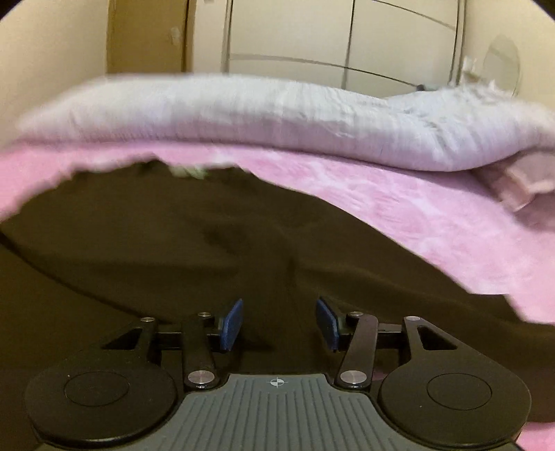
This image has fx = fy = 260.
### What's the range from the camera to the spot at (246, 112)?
The spot at (246, 112) has a depth from the camera of 0.379 m.

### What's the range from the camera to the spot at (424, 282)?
The spot at (424, 282) has a depth from the camera of 0.180 m.

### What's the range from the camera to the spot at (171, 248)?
The spot at (171, 248) has a depth from the camera of 0.184 m.

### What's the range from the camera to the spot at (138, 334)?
The spot at (138, 334) has a depth from the camera of 0.078 m.

